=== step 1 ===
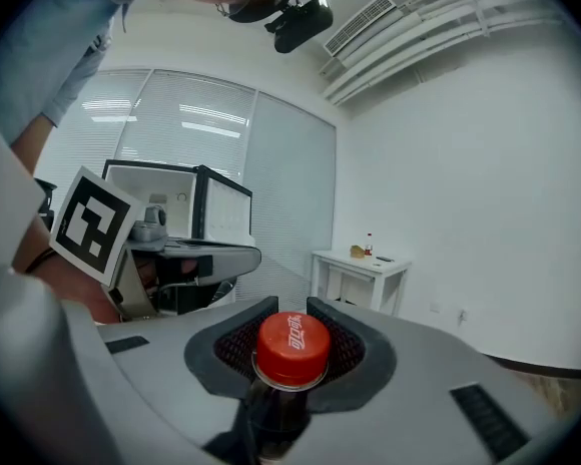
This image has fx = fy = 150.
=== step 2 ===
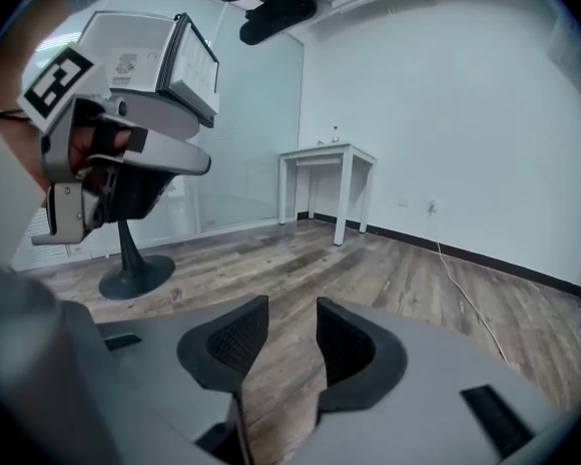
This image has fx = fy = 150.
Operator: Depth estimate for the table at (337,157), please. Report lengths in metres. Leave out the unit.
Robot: 1.04
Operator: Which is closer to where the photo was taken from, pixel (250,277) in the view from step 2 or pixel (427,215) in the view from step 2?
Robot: pixel (250,277) in the view from step 2
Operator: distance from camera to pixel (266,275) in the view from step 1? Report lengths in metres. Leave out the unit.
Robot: 1.40
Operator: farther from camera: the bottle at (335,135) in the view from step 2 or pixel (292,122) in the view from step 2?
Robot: pixel (292,122) in the view from step 2
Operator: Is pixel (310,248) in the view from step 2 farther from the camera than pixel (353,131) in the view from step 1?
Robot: no
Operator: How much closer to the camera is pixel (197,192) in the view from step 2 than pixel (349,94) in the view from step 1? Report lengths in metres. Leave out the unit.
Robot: 0.34
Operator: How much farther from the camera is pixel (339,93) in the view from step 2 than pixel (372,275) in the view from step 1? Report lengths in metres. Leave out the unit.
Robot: 0.30
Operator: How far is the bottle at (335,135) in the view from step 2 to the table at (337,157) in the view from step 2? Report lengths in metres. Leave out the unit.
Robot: 0.33
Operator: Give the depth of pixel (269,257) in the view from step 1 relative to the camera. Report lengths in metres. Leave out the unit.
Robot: 1.40
